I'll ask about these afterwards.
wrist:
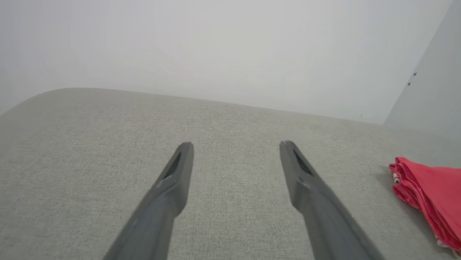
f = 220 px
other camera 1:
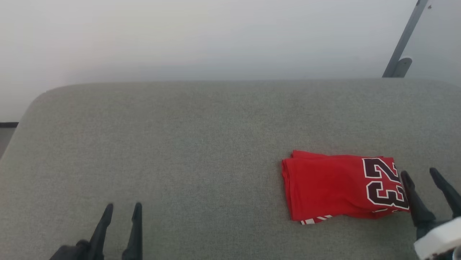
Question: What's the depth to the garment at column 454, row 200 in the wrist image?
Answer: 27.1 centimetres.

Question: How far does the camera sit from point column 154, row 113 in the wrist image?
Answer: 37.8 centimetres.

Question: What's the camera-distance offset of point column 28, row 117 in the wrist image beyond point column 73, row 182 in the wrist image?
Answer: 8.8 centimetres.

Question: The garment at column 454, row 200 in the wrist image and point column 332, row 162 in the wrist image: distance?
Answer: 16.1 centimetres.

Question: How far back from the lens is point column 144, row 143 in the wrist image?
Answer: 30.8 centimetres.

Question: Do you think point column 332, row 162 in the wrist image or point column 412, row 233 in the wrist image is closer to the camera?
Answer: Point column 412, row 233 in the wrist image.

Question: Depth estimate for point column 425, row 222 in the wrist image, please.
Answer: 25.0 centimetres.

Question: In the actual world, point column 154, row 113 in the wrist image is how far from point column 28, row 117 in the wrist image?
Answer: 18.5 centimetres.

